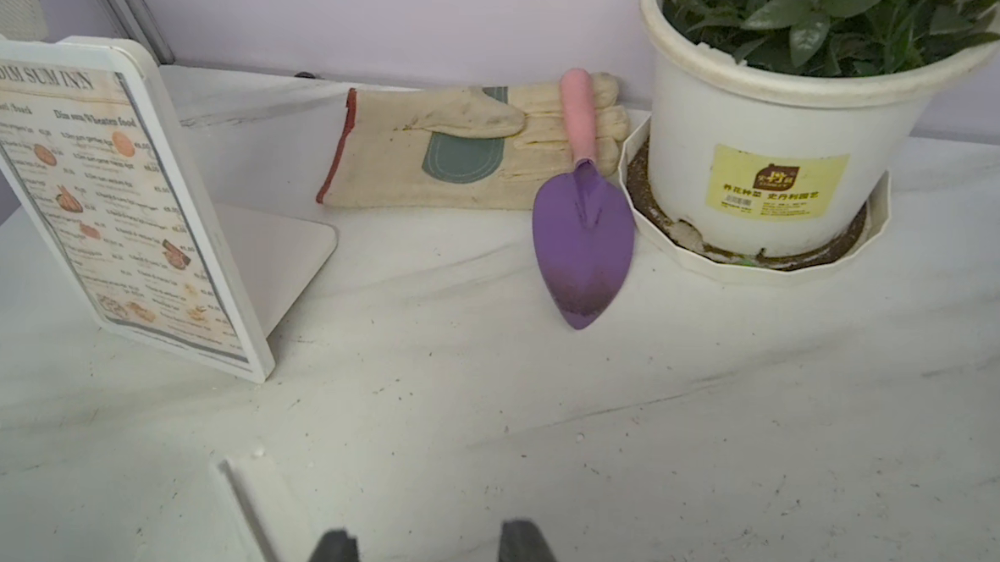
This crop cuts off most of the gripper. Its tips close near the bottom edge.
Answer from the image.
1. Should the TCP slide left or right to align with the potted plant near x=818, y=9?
That's right.
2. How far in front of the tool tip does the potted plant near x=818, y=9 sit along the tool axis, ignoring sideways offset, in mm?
Estimated 197 millimetres.
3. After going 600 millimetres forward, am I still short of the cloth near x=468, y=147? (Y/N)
N
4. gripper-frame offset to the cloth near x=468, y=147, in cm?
The hand-frame displacement from the fingertips to the cloth near x=468, y=147 is 3.5 centimetres to the right, 6.6 centimetres down and 39.6 centimetres forward.
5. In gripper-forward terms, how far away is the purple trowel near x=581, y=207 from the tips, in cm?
Looks like 29.1 centimetres.
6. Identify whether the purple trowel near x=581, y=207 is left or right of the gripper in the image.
My answer: right.
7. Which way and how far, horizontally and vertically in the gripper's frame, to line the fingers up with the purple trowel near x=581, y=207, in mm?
Move the gripper 105 millimetres to the right and 70 millimetres down.
